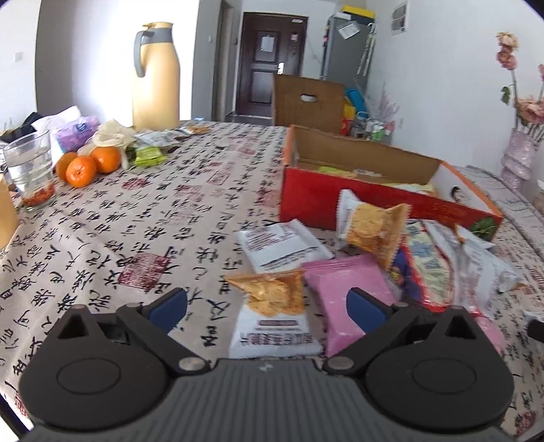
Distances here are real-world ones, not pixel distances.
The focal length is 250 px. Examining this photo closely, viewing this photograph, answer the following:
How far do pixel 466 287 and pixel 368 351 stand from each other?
17.5cm

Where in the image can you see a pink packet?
(346, 289)

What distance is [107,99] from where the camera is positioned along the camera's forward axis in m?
2.356

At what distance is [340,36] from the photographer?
225.1 cm

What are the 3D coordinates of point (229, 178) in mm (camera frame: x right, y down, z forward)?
(-57, -75, 379)

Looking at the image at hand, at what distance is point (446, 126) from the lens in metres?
1.114

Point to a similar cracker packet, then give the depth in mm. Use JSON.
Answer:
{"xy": [272, 316], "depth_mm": 159}

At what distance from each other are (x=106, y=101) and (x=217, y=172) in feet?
10.156

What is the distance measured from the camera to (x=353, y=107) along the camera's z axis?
92.47 inches

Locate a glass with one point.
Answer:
(30, 170)

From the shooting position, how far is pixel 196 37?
2.036 meters

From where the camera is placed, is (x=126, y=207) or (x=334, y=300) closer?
(x=334, y=300)

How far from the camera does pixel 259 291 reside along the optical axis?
0.561ft

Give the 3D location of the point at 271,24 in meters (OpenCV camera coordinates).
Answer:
(0.076, -3.622, 3.460)

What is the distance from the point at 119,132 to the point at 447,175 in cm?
62.9

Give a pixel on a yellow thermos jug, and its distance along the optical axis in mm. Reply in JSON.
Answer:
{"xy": [156, 78], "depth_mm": 504}

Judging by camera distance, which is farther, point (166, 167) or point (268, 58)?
point (268, 58)

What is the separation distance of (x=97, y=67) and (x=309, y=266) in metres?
3.454

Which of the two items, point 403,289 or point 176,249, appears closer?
point 403,289

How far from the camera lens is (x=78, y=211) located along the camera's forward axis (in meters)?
0.268

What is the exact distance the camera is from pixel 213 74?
9.686 ft
